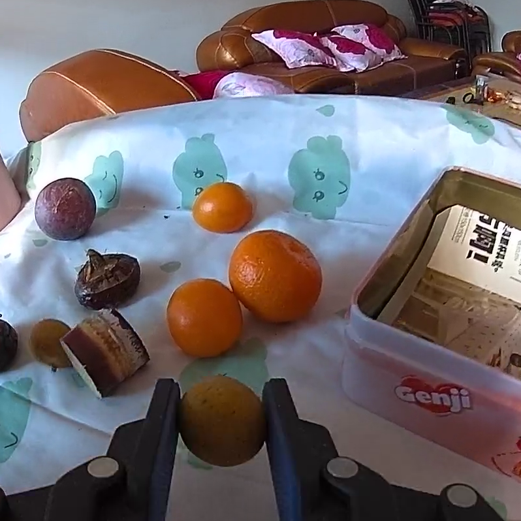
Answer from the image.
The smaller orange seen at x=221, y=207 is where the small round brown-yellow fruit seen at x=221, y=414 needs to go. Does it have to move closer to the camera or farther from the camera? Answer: farther
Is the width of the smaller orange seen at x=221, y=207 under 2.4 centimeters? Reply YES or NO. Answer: NO
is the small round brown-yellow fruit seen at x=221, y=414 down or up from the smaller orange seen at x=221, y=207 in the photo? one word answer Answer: down
